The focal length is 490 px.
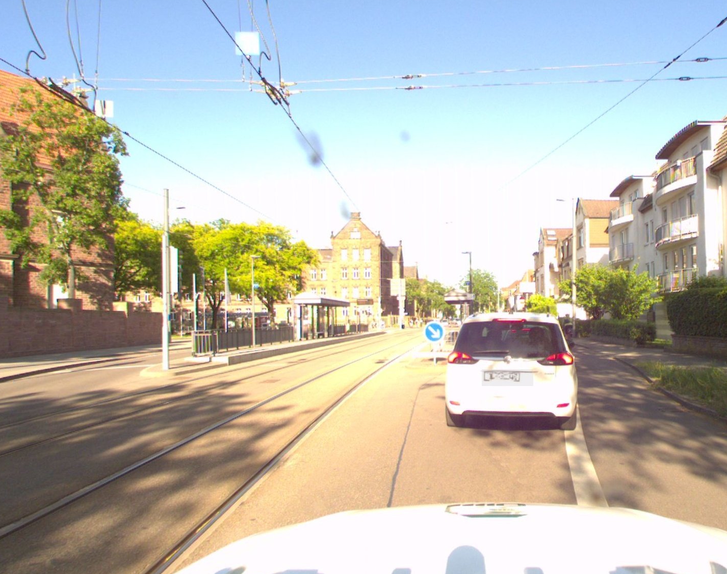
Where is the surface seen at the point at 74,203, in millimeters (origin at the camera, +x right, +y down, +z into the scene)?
(-16790, -4823, 35433)

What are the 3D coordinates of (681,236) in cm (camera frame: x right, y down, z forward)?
(1678, -277, 2327)

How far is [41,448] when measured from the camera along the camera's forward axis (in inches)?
288

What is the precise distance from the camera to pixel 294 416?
8.38 metres

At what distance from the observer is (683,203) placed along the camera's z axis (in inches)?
952

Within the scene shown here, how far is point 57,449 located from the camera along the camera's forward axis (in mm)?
7229

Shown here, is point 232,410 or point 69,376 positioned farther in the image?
point 69,376

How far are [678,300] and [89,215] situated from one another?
34.0 metres

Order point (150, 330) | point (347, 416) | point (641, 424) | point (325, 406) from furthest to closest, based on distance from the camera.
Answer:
point (150, 330)
point (325, 406)
point (347, 416)
point (641, 424)

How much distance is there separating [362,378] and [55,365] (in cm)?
1267

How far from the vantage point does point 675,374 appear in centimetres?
922

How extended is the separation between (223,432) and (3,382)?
1185cm

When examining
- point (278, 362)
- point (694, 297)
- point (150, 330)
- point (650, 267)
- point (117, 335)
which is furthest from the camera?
point (150, 330)

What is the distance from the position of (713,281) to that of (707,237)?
6897 millimetres

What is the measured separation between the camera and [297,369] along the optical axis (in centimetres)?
1674

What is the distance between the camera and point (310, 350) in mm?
27188

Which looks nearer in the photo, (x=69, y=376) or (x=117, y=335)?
(x=69, y=376)

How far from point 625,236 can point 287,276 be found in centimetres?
3598

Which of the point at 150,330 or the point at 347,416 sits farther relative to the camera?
the point at 150,330

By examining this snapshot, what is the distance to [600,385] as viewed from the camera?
10298 millimetres

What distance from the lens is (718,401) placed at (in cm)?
667

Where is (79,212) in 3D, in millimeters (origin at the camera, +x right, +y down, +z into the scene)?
(-16727, -4391, 35865)

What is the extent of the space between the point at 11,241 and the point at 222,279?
21052 mm
